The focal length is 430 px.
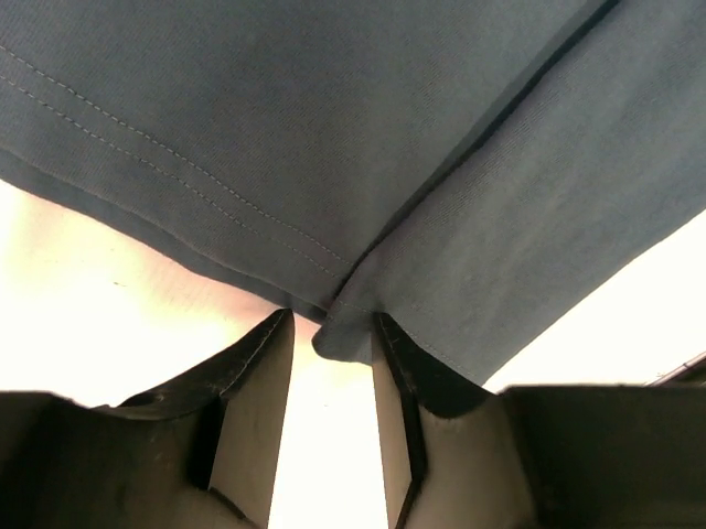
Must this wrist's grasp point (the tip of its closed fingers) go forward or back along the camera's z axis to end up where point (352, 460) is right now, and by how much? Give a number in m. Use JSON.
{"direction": "forward", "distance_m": 0.076}

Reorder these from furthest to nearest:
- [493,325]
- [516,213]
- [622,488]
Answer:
[493,325]
[516,213]
[622,488]

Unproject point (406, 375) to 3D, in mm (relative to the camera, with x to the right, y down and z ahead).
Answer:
(12, 21, 89)

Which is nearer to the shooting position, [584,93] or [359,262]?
[584,93]

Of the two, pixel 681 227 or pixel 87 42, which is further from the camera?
pixel 681 227

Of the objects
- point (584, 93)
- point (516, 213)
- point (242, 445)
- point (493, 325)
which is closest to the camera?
point (242, 445)

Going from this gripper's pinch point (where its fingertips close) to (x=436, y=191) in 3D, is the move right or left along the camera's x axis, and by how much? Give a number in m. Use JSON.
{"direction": "right", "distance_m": 0.032}

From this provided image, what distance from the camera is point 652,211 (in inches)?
5.68

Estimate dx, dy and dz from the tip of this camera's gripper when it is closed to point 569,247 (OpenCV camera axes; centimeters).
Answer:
(8.4, -2.6, 0.3)

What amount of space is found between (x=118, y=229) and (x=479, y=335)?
13.2 centimetres

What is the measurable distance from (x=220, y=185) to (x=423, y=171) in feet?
0.188

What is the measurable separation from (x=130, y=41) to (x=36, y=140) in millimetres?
36

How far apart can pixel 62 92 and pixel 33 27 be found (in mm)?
13

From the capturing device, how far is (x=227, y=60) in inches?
3.86

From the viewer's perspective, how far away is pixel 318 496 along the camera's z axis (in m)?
0.247

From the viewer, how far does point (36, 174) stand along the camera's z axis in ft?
0.361

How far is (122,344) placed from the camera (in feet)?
0.497

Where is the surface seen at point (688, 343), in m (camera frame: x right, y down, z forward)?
(0.162, 0.034, 0.202)

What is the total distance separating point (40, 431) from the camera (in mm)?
34

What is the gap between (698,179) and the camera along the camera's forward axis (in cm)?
13.8

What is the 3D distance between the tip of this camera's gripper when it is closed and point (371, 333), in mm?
14

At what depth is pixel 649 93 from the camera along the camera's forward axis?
11.9 cm

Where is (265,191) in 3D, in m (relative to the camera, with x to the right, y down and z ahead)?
(-0.023, -0.022, 0.120)

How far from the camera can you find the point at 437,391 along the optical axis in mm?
79

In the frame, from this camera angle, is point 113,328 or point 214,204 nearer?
point 214,204

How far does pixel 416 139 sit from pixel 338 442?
155 mm

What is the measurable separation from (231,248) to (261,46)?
0.190ft
